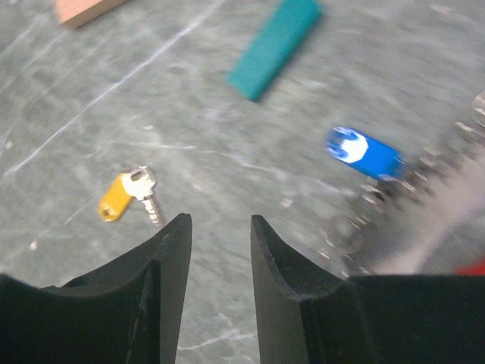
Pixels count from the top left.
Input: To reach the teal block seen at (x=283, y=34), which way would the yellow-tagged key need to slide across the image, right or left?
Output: Right.
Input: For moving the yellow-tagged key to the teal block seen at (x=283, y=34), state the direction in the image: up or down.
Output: Up.
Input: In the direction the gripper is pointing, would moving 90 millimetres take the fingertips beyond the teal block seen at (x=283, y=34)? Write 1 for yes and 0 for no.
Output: 0
